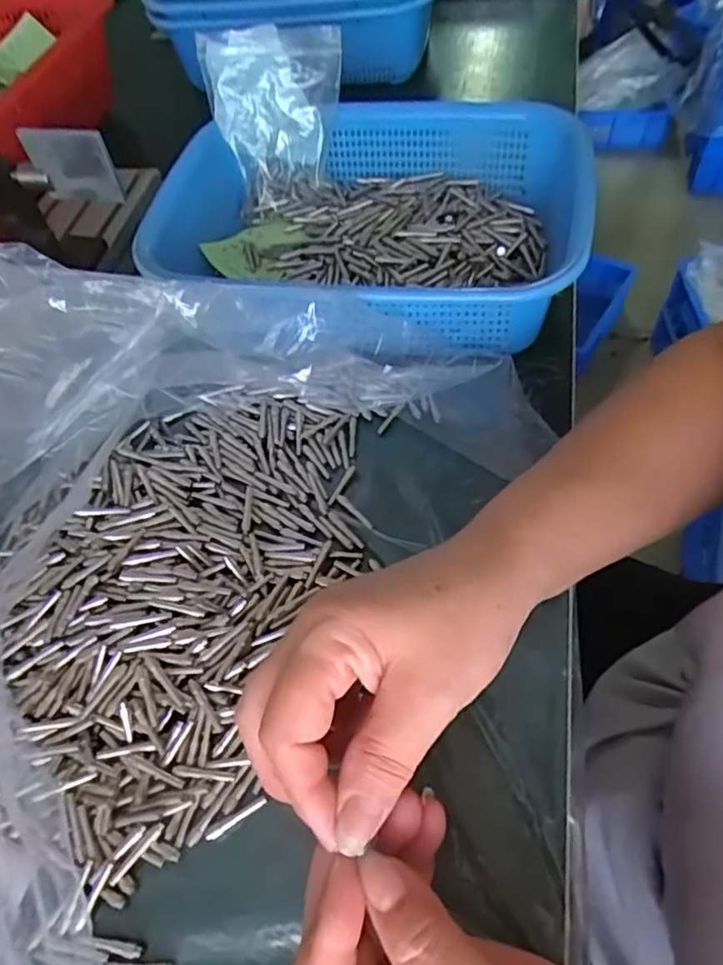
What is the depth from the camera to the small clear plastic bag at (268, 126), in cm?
46.9
